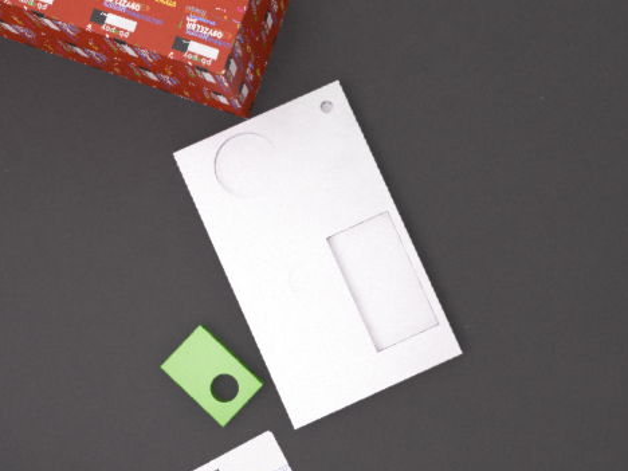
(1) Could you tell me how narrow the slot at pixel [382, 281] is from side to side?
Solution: ~4.8 centimeters.
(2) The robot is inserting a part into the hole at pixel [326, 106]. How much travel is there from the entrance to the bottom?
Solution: ~0.8 centimeters.
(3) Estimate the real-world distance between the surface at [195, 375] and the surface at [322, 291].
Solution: ~10.7 centimeters.
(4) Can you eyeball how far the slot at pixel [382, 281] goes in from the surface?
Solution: ~1.1 centimeters.
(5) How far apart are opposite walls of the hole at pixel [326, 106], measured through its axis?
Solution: ~0.9 centimeters.
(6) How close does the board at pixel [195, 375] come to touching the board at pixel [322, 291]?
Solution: ~0.8 centimeters.
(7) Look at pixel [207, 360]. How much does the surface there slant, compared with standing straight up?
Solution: ~90°.
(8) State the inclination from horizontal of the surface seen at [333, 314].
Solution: ~0°.
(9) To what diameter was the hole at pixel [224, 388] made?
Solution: ~2.0 centimeters.
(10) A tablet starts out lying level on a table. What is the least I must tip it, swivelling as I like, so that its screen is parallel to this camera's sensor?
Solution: ~6°.
